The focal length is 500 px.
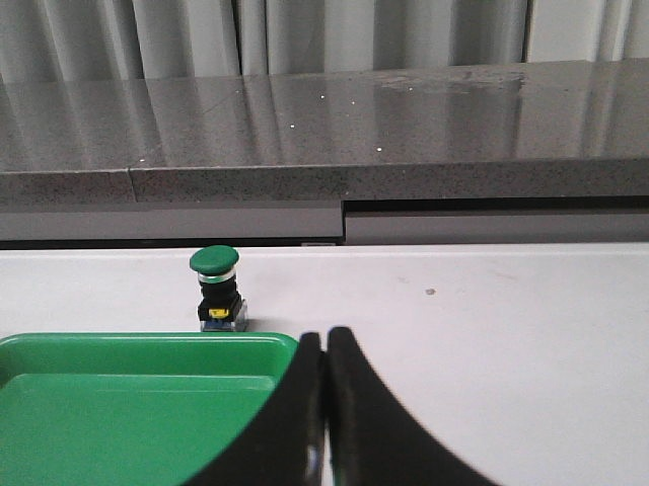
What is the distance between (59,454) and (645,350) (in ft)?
1.384

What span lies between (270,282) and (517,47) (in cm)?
78.6

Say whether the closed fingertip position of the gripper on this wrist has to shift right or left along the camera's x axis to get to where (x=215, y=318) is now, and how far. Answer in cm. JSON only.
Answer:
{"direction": "left", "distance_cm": 8.7}

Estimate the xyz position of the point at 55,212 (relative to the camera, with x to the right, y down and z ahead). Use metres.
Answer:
(-0.300, -0.022, 0.567)

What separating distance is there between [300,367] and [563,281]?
0.443 m

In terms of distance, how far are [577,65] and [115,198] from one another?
0.864 meters

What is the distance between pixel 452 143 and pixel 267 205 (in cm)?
21.7

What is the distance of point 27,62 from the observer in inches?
40.91

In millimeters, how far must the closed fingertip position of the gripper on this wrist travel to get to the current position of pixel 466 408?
260

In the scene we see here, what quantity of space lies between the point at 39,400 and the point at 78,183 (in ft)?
0.828

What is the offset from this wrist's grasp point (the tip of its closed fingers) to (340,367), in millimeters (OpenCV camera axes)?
(1, -7, -24)

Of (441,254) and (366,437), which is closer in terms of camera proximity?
(366,437)

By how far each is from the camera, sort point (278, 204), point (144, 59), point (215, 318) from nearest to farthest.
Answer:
point (215, 318), point (278, 204), point (144, 59)

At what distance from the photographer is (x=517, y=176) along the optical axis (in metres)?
0.499

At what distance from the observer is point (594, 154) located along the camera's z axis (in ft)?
1.630

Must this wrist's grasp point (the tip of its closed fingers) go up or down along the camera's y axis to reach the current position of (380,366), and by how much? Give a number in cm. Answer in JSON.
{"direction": "down", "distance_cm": 7.1}

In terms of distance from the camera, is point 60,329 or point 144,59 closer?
point 60,329

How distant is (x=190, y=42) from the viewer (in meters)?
0.988

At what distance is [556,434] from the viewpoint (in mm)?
318

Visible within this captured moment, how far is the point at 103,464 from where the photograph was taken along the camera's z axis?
314 mm

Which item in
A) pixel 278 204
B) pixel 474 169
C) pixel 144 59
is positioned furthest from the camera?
pixel 144 59

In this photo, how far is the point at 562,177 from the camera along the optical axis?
49.6cm

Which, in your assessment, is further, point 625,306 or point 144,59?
point 144,59

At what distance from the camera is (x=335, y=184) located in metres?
0.520

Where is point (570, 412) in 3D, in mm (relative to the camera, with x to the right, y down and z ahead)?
(165, 120, 334)

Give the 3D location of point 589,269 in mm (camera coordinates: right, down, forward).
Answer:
(259, 37, 487)

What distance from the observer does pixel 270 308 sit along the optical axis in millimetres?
460
